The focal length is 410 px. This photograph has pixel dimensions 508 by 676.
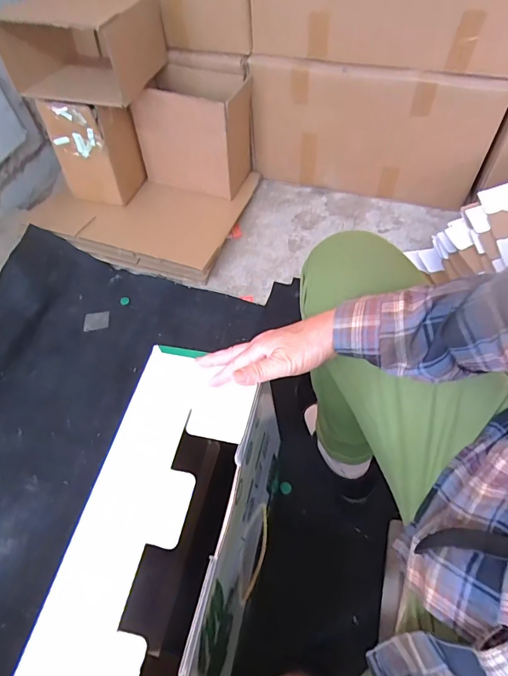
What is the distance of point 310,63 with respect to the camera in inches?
35.68

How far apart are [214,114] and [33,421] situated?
2.550 feet

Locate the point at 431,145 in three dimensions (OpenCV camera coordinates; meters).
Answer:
(0.448, -0.485, 1.038)

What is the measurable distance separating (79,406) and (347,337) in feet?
2.167

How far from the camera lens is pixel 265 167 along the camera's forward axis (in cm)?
120.8

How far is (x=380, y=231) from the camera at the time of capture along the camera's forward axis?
106.9 centimetres

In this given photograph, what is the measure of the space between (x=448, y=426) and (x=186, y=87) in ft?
3.403

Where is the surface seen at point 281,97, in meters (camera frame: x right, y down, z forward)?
(0.066, -0.583, 0.998)

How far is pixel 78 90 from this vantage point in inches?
39.29

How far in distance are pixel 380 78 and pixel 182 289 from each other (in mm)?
651

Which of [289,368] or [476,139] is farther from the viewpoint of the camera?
[476,139]

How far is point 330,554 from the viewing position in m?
0.682

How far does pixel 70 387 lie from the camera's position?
0.882m

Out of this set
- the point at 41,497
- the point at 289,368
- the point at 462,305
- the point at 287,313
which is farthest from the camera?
the point at 287,313

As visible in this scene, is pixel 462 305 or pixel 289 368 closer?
pixel 462 305

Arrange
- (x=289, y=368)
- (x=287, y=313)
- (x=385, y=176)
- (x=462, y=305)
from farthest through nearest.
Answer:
(x=385, y=176) → (x=287, y=313) → (x=289, y=368) → (x=462, y=305)

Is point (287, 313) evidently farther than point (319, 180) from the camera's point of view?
No

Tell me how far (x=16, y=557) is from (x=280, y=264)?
0.807 meters

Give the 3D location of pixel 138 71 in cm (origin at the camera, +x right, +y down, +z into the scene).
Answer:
(-28.5, -65.9, 101.9)

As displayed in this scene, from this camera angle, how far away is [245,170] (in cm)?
116.5

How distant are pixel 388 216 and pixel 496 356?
2.658 feet

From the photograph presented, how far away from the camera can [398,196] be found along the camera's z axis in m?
1.224

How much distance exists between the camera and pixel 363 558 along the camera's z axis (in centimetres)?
67.4
